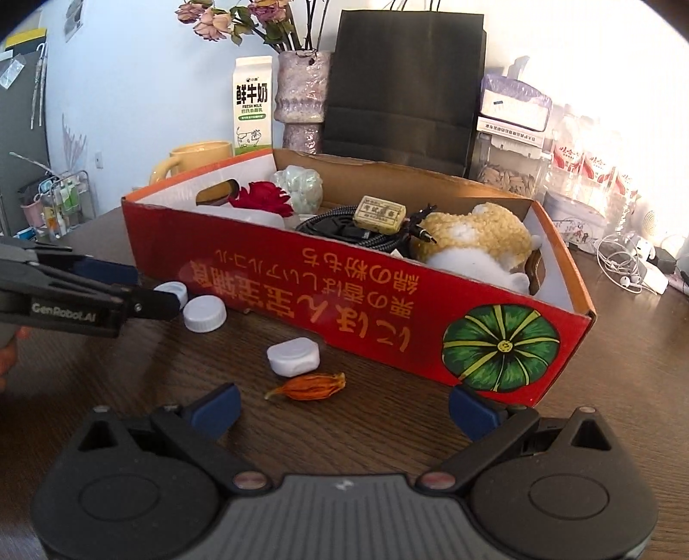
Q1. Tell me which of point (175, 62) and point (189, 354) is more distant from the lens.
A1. Point (175, 62) is further away.

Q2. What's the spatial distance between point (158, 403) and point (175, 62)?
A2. Just about 1.054 m.

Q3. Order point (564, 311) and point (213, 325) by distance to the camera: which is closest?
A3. It's point (564, 311).

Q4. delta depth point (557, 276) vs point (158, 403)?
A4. 0.026 m behind.

